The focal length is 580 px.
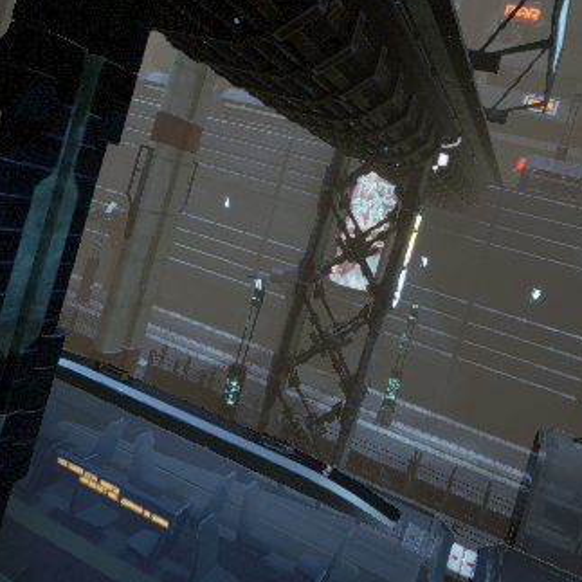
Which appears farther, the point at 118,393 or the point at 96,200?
the point at 96,200

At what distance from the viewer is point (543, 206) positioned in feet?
89.4

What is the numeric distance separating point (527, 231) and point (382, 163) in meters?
15.2

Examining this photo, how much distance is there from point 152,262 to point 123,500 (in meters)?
15.7

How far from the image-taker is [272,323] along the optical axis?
33.4 metres

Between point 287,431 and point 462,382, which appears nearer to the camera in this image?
point 287,431

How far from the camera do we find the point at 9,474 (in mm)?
5281

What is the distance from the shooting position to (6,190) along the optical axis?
14.0 ft

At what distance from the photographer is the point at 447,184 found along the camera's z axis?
806 inches

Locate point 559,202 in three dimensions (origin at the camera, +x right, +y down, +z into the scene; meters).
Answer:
(13.19, -4.37, 26.99)

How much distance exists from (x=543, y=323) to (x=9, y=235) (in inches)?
1092

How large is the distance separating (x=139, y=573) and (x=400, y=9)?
881 centimetres

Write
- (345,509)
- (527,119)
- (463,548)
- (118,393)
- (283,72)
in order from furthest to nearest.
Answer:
(527,119) → (463,548) → (118,393) → (283,72) → (345,509)

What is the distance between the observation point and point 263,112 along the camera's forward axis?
110 ft

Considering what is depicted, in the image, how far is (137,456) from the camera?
31.1ft

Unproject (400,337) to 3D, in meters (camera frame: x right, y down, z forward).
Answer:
(5.86, 2.30, 30.38)

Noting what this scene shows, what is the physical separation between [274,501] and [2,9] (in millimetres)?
23102

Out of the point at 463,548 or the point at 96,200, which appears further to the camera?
the point at 96,200

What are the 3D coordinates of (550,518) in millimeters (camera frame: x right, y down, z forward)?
(5827, 4972, 13157)

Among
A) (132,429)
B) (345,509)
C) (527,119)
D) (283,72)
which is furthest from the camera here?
(527,119)

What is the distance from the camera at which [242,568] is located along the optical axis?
8781 millimetres

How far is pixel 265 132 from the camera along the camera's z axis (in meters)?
32.9

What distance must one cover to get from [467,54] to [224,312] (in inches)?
1010
